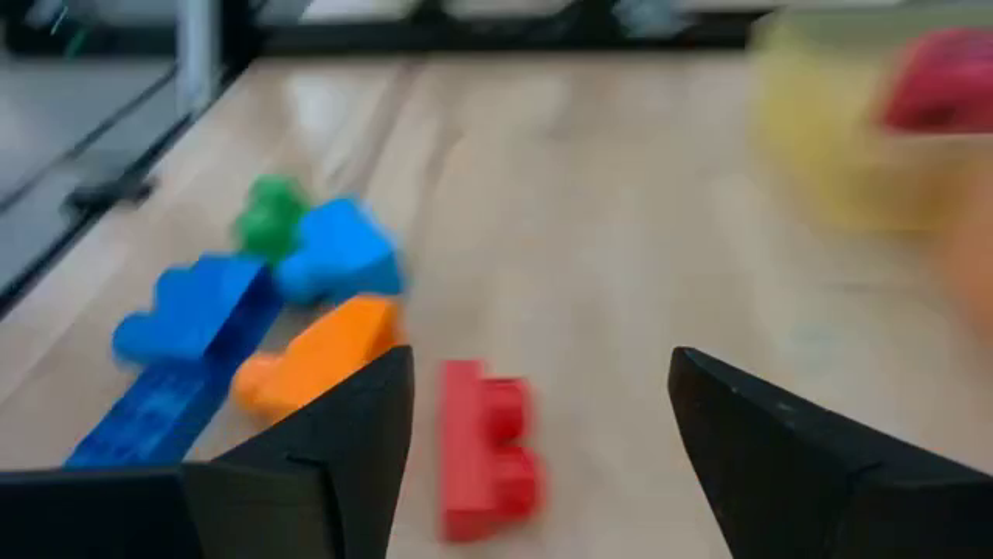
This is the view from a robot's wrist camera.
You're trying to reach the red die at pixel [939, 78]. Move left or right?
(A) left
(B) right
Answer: (B)
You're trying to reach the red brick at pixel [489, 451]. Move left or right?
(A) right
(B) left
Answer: (B)
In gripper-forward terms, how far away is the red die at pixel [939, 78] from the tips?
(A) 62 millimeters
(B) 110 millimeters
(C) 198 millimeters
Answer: (C)
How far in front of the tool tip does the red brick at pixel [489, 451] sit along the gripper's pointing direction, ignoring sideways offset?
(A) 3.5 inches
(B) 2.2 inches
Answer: (B)
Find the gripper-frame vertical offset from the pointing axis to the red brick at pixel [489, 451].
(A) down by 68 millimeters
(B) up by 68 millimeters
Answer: (A)
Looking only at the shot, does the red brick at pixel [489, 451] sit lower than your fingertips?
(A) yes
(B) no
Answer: (A)
